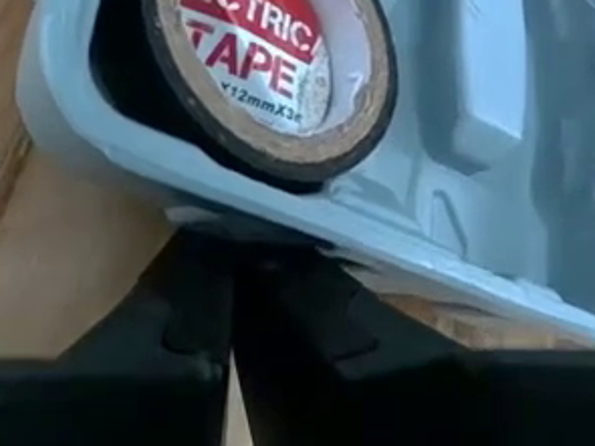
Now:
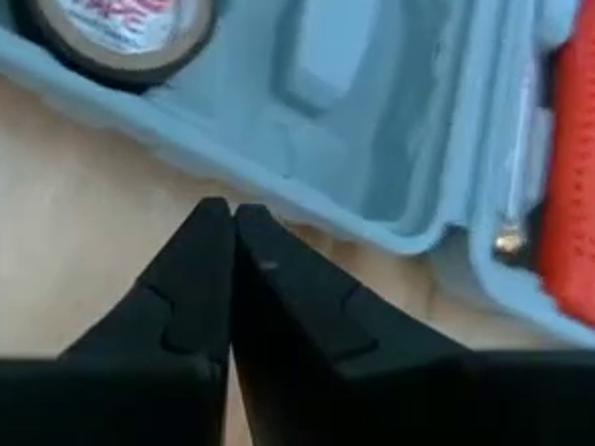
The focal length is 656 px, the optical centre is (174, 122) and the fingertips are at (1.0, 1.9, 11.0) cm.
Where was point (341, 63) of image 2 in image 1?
[509, 102]
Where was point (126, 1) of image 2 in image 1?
[269, 49]
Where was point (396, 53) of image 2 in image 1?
[535, 74]
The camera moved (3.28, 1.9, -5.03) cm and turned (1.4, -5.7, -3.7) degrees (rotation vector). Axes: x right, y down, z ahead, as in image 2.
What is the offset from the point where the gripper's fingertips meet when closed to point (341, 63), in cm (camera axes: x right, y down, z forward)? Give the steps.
Match in image 1: (509, 102)
Lens distortion: small
With the camera's turn undone = (509, 102) rotated by (-1.4, 5.7, 3.7) degrees = (596, 142)
Shift in x = 596 − 341 = 255 px
Pixels from centre = 596 − 174 = 422 px
Depth = (focal length × move right − pixels from centre × move ahead) / shift = (656 × 3.28 − 422 × (-5.03)) / 255 = (2151.68 − (-2122.66)) / 255 = 4274.34 / 255 = 16.8 cm
Right of the camera = (x − centre x) × depth / focal length = (341 − 174) × 16.8 / 656 = 4.3 cm
Down from the camera = (y − centre y) × depth / focal length = (63 − 122) × 16.8 / 656 = -1.5 cm
Offset = (right, down, depth) − fingertips = (4.3, -1.5, 16.8) − (1.0, 1.9, 11.0) = (3.3, -3.4, 5.8) cm
Is that point where the fingertips would close? no
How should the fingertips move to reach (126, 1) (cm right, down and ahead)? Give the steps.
Match in image 1: (269, 49)
Lens distortion: small
With the camera's turn undone = (269, 49) rotated by (-1.4, 5.7, 3.7) degrees = (341, 72)
Shift in x = 341 − 126 = 215 px
Pixels from centre = 341 − 174 = 167 px
Depth = (focal length × move right − pixels from centre × move ahead) / shift = (656 × 3.28 − 167 × (-5.03)) / 215 = (2151.68 − (-840.01)) / 215 = 2991.69 / 215 = 13.9 cm
Right of the camera = (x − centre x) × depth / focal length = (126 − 174) × 13.9 / 656 = -1.0 cm
Down from the camera = (y − centre y) × depth / focal length = (1 − 122) × 13.9 / 656 = -2.6 cm
Offset = (right, down, depth) − fingertips = (-1.0, -2.6, 13.9) − (1.0, 1.9, 11.0) = (-2.0, -4.5, 2.9) cm
Is that point where the fingertips would close? no
